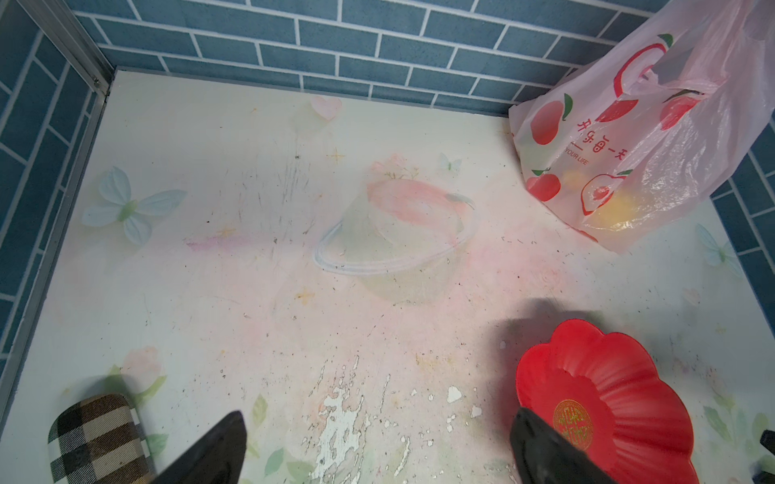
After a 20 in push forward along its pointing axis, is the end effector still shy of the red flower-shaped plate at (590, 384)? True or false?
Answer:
false
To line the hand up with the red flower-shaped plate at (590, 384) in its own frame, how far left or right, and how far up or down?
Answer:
right by 0.305 m and down by 0.236 m
